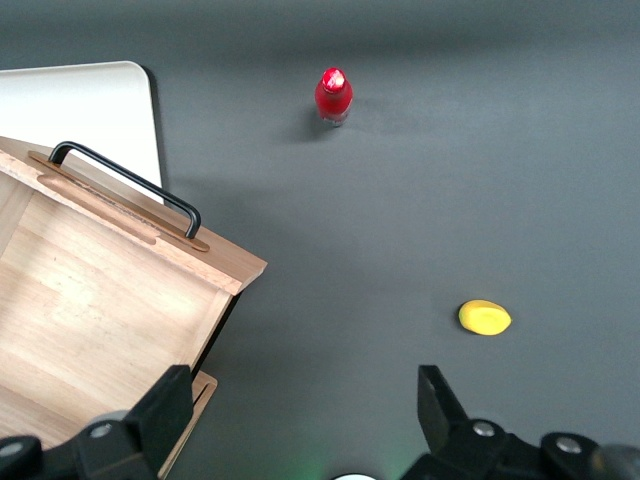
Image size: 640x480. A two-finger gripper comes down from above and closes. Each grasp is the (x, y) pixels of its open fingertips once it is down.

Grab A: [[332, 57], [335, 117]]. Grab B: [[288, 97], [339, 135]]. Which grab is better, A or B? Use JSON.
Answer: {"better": "A", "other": "misses"}

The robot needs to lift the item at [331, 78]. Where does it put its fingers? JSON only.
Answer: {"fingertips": [[309, 92], [357, 94]]}

